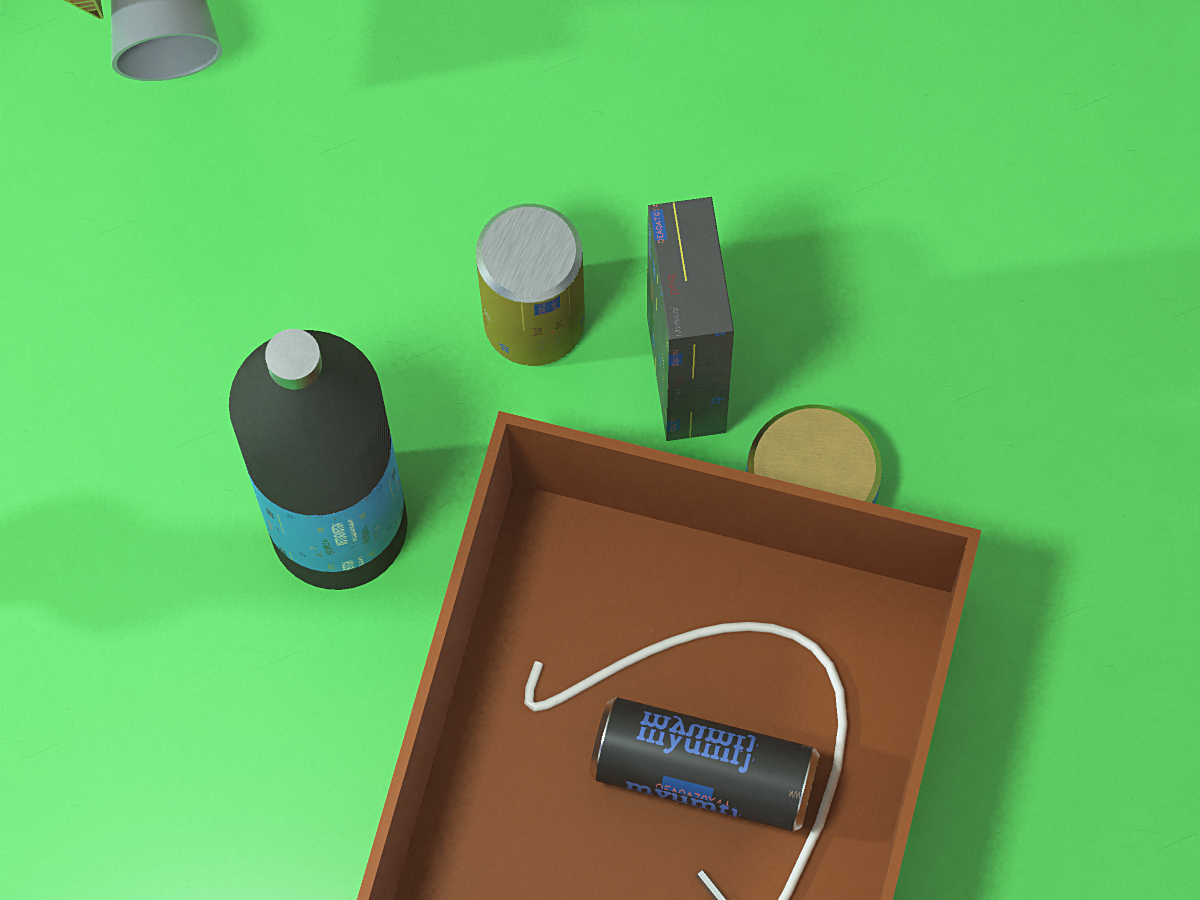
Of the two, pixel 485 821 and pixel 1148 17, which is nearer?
pixel 485 821

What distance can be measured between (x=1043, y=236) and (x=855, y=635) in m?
0.301

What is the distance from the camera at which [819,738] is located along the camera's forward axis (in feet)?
6.992

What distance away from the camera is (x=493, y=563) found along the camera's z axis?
85.43 inches

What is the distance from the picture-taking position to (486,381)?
2.212 m

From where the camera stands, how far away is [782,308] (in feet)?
7.305

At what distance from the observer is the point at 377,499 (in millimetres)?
2047

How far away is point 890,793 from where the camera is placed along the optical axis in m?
2.120

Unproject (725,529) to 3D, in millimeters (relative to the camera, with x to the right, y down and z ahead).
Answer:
(79, 50, 2160)

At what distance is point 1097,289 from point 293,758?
0.602 meters

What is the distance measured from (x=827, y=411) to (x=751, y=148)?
8.05 inches

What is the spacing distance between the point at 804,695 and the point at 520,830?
7.73 inches

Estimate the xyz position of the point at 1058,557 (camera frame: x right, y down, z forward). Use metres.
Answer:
(0.291, 0.068, 2.171)

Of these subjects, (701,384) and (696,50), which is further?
(696,50)

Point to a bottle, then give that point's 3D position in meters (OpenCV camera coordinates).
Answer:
(320,457), at (-0.158, 0.004, 1.941)

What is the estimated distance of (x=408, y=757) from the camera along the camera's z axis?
6.594 ft

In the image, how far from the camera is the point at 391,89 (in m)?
2.279

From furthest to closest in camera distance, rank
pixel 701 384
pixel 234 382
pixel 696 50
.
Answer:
1. pixel 696 50
2. pixel 701 384
3. pixel 234 382
